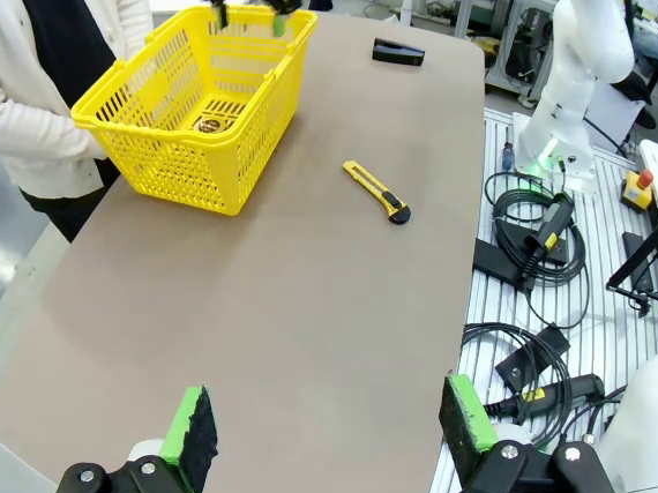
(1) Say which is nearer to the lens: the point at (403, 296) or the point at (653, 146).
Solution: point at (403, 296)
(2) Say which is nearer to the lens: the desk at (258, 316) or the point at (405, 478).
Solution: point at (405, 478)
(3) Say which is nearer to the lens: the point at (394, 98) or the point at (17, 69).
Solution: point at (17, 69)
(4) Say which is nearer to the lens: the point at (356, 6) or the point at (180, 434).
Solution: point at (180, 434)
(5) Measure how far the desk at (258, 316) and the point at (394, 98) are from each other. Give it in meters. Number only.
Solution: 0.520
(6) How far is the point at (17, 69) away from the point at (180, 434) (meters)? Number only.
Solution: 0.694
